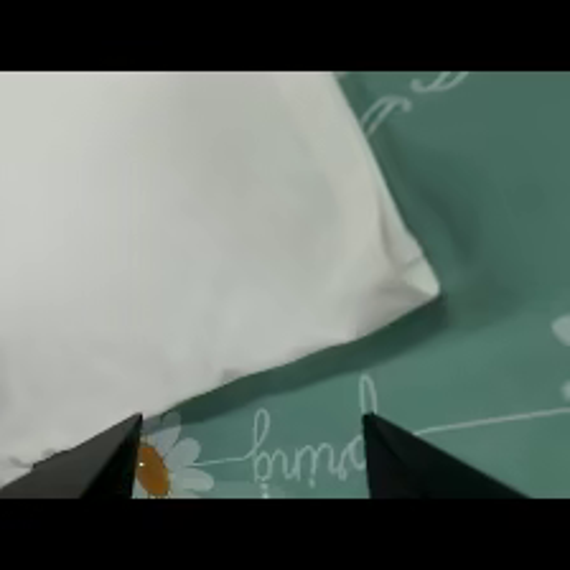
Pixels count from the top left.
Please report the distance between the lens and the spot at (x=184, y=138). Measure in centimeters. 27.7 centimeters.
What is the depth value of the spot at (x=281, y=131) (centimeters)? 23.9 centimeters.
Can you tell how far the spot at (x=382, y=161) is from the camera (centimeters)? 21.1 centimeters.
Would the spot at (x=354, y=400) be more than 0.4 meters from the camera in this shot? No.
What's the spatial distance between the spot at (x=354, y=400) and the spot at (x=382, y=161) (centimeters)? 9.9 centimeters.
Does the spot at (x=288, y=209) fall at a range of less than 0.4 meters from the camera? Yes.
